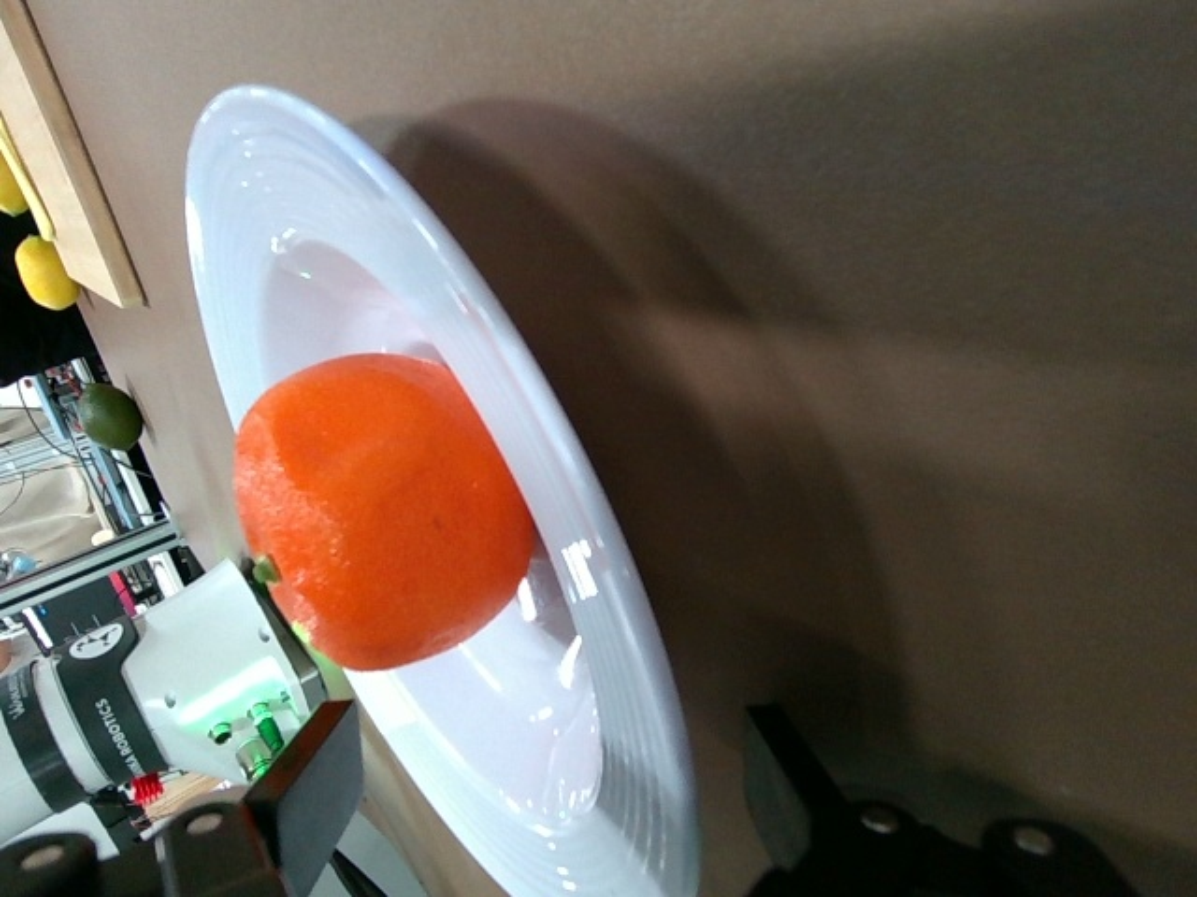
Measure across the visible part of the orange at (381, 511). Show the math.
Actual size: about 6.7 cm
Edge pixels: (314, 367), (445, 648)
Size in the image = sqrt((445 - 314)^2 + (648 - 367)^2) = 310 px
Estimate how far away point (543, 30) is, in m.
0.115
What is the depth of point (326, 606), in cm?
14.4
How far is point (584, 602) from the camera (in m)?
0.119
